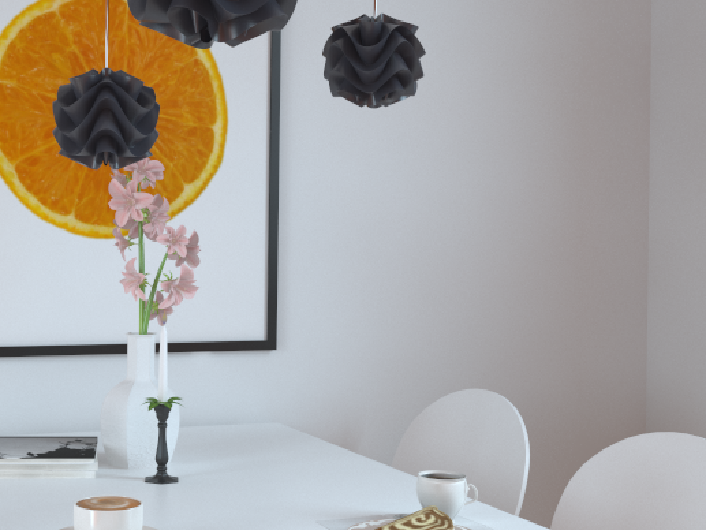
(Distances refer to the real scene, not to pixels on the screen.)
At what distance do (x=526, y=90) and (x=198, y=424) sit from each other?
1155 millimetres

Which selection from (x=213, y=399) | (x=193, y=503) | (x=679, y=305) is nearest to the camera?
(x=193, y=503)

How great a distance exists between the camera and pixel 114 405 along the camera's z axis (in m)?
2.17

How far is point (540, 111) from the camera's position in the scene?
307cm

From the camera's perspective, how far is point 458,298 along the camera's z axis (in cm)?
297

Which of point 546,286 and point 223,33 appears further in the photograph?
point 546,286

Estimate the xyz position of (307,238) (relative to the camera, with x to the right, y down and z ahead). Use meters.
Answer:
(-0.10, -0.06, 2.79)

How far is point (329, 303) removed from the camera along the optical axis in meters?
2.82

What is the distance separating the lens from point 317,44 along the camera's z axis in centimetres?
278

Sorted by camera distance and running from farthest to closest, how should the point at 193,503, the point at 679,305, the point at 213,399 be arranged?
the point at 679,305 → the point at 213,399 → the point at 193,503

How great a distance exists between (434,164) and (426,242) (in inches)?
7.4

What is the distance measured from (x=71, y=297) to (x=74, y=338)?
0.29ft

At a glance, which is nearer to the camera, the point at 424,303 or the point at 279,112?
the point at 279,112

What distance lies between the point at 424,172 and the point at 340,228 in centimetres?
26

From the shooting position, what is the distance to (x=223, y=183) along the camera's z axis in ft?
8.78

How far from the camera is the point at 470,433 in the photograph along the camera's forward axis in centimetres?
263

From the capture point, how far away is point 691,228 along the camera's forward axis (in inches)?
122

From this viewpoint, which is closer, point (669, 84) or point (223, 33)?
point (223, 33)

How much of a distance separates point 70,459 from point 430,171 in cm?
124

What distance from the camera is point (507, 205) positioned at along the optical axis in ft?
9.94

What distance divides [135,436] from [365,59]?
2.56 feet

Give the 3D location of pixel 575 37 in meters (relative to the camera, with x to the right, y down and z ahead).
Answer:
(0.55, -0.57, 3.10)

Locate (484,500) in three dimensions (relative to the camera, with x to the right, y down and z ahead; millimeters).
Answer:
(262, 477, 2524)
